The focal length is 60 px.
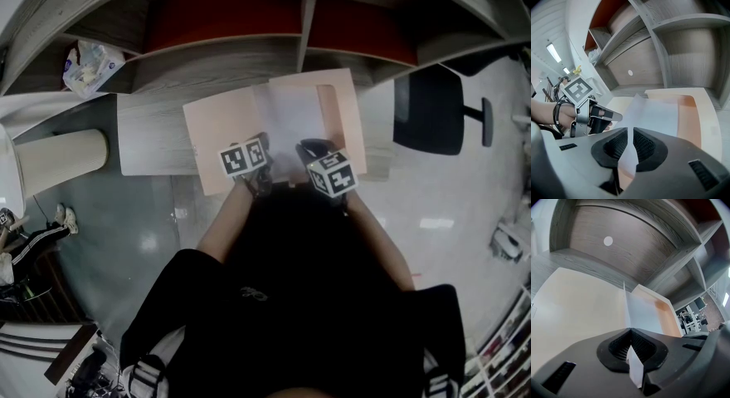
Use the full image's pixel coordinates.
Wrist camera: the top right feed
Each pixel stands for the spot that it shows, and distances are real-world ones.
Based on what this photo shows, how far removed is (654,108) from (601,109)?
0.669ft

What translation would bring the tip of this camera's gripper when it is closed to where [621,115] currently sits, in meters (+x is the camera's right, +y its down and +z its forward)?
(-0.023, 0.003, 0.088)

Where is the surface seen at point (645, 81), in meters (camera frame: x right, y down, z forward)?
(0.113, -0.140, 0.424)

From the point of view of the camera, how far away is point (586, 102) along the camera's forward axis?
0.375 feet

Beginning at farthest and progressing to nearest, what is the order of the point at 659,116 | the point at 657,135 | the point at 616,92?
the point at 616,92
the point at 659,116
the point at 657,135

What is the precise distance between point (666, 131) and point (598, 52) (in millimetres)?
566

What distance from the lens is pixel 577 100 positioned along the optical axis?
102 mm

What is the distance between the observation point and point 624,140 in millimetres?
90

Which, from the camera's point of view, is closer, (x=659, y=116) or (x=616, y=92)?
(x=659, y=116)

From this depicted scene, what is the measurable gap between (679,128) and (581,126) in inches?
10.40

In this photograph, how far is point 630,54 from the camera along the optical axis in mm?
334

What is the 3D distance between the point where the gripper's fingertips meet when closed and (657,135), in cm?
5.8

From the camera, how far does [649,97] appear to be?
287mm

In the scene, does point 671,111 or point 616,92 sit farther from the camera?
point 616,92

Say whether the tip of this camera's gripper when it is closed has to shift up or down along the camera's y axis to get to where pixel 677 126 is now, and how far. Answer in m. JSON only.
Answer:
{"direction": "down", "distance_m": 0.032}

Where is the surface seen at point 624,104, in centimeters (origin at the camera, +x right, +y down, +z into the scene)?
(-3.6, 2.9, 34.4)

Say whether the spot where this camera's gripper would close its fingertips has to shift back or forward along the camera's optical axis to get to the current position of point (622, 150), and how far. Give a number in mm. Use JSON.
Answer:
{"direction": "back", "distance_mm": 24}

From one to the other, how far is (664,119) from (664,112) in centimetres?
2.8

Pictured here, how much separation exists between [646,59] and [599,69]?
512mm

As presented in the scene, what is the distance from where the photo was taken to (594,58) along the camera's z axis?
341 millimetres

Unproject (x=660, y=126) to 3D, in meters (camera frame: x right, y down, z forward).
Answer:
(0.102, 0.089, 0.173)

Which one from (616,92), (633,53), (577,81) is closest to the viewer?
(577,81)

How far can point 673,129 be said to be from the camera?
0.143 metres

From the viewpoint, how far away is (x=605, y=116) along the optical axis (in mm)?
151

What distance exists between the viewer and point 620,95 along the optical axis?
47.5cm

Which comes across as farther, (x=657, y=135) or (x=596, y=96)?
(x=596, y=96)
